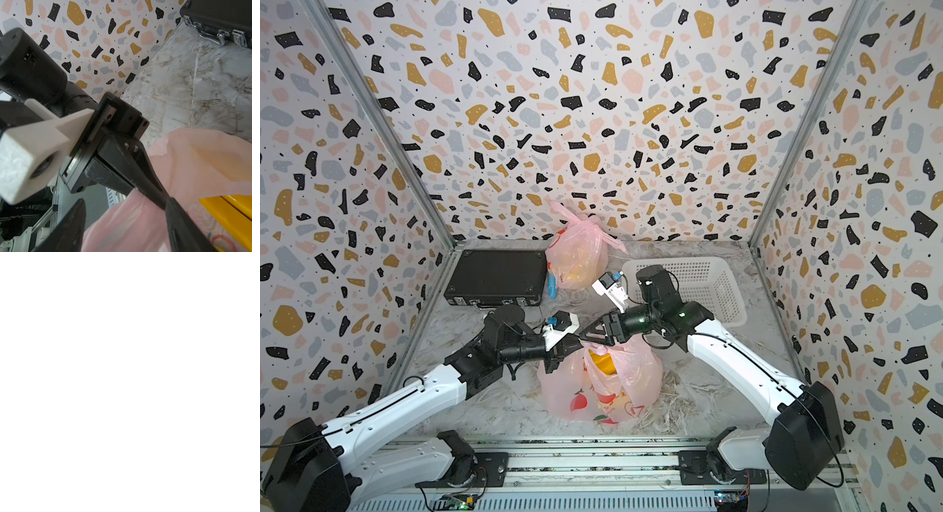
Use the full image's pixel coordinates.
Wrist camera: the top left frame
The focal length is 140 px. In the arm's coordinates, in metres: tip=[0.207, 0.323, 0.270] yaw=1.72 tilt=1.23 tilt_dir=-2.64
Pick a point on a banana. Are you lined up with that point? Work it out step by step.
Banana: at (234, 219)
Where the gripper would land if lowered vertically: (222, 222)
Gap right in the image ≈ 0.017 m
Gap up in the image ≈ 0.003 m
Image right, in the arm's axes = (cos(yaw), sin(yaw)) = (cos(1.72), sin(1.72)) = (-0.149, 0.989)
Image up, in the arm's axes = (-sin(yaw), cos(yaw)) = (-0.989, -0.149)
Move = gap right × image right + gap up × image up = 0.017 × (-0.149, 0.989) + 0.003 × (-0.989, -0.149) = (-0.005, 0.016) m
New position = tip + move = (0.207, 0.323) + (-0.005, 0.016) = (0.202, 0.339) m
Length of the move = √((-0.005)² + 0.016²) = 0.017 m
Lined up (within 0.02 m)? 0.017 < 0.02, so yes
